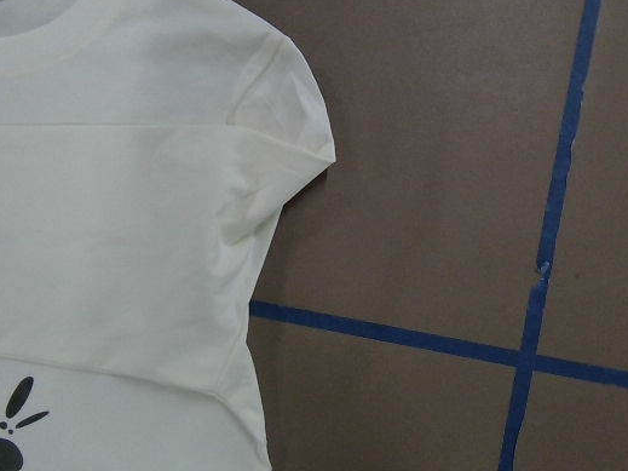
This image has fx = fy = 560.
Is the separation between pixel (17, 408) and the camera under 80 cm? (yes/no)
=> yes
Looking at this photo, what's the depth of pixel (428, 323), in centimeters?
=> about 34.4 cm
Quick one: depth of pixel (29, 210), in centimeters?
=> about 35.6 cm
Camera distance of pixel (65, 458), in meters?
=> about 0.344 m
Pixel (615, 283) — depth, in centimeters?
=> about 34.0 cm
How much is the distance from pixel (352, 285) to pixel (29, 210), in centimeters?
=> about 20.8 cm
